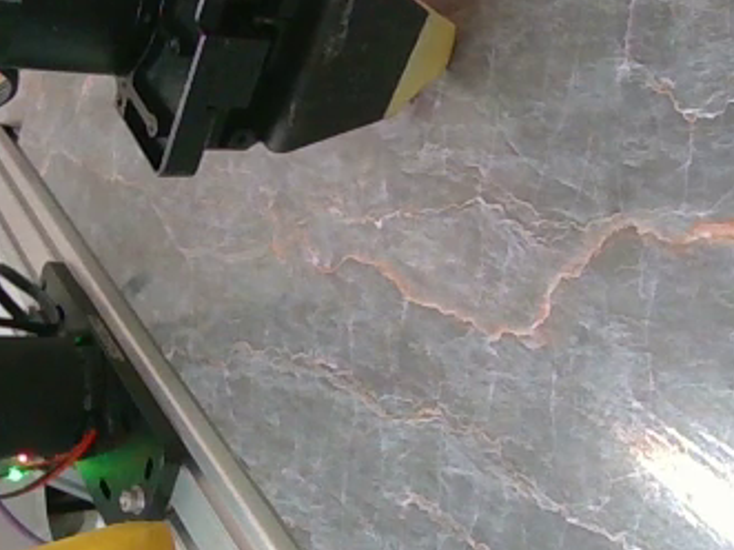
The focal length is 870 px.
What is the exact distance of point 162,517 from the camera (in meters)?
0.422

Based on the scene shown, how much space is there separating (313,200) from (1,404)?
0.199 meters

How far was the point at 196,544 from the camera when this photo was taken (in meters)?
0.395

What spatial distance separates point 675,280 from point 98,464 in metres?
0.349

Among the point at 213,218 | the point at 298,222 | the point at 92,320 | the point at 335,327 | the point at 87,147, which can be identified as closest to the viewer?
the point at 335,327

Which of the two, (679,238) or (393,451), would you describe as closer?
(679,238)

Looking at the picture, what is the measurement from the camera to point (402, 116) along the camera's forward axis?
298 millimetres

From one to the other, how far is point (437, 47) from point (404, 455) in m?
0.131

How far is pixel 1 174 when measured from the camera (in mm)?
665

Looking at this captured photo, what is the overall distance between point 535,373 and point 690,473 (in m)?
0.054

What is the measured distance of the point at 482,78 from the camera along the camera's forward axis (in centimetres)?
26.7

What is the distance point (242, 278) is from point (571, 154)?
179 mm

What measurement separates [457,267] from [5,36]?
0.458ft

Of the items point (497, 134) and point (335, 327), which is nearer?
point (497, 134)

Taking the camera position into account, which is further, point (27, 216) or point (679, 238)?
point (27, 216)

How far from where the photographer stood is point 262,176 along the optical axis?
0.369 meters

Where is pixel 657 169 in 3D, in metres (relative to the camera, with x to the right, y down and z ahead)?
(0.074, -0.027, 0.214)

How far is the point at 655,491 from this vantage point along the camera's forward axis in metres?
0.210

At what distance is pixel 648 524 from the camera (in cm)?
21.1

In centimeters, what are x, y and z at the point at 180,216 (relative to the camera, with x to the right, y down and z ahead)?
(-8.8, -2.9, 42.5)

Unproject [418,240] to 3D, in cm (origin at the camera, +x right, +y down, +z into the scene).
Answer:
(1.7, -1.2, 28.7)

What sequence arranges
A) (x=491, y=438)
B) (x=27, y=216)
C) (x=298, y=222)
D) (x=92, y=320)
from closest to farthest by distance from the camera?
(x=491, y=438) < (x=298, y=222) < (x=92, y=320) < (x=27, y=216)

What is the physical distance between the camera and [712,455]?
198 millimetres
